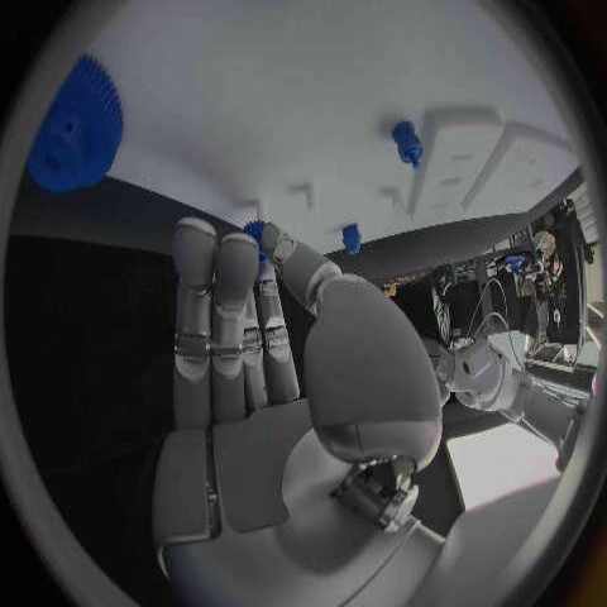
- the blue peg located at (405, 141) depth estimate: 0.065 m
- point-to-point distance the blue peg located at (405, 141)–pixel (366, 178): 0.046 m
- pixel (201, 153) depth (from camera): 0.070 m
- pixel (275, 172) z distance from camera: 0.097 m
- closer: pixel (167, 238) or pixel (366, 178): pixel (366, 178)
